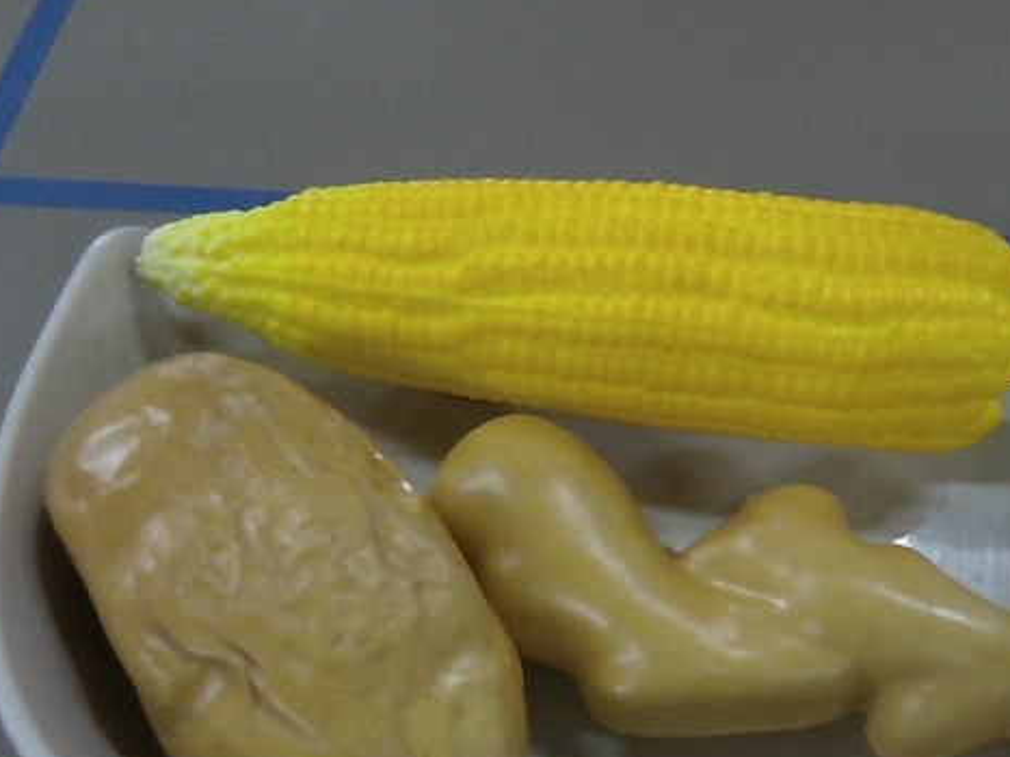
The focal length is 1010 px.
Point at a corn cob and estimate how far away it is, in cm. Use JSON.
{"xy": [641, 303], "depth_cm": 18.2}
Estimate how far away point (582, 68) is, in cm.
29.7
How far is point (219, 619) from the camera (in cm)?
14.0
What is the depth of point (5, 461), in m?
0.155
